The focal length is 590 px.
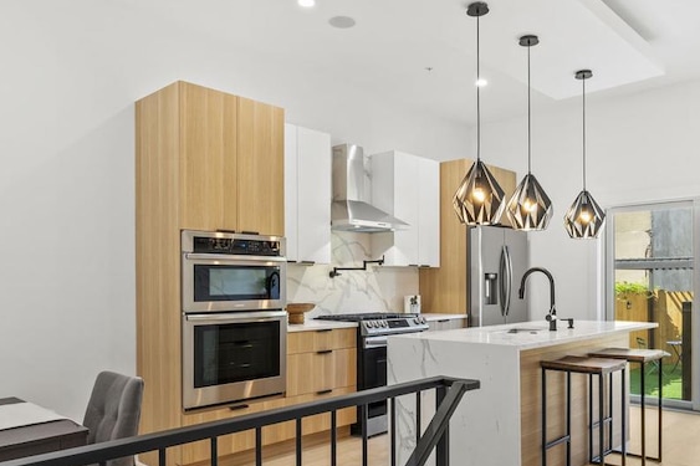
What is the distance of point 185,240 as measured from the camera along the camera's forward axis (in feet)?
11.9

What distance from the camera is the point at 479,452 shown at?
284 centimetres

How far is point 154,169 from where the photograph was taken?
3.87 metres

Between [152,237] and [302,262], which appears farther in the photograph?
[302,262]

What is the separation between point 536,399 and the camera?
313 cm

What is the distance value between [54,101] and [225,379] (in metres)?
1.94

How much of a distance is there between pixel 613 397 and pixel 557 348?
0.84 metres

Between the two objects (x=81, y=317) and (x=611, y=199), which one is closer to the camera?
(x=81, y=317)

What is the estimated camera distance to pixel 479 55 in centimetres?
397

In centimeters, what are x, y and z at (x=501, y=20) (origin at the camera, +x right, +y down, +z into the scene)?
(87, -120, 340)

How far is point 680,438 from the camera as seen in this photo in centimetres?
407

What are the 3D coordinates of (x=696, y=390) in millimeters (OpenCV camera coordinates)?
(3060, 1389, 4856)

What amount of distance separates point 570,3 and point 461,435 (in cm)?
234

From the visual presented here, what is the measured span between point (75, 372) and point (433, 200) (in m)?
3.36

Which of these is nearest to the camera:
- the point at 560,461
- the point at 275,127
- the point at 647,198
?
the point at 560,461

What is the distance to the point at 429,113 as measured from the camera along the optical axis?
245 inches

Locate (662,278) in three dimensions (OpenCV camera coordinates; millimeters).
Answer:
(2902, 428, 5229)

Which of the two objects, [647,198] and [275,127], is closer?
[275,127]

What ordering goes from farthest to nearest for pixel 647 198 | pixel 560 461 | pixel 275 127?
pixel 647 198 > pixel 275 127 > pixel 560 461

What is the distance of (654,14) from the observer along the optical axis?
12.6ft

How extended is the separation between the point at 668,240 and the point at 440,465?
14.8 feet

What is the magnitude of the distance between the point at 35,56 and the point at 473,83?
134 inches

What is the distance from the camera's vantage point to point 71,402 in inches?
144
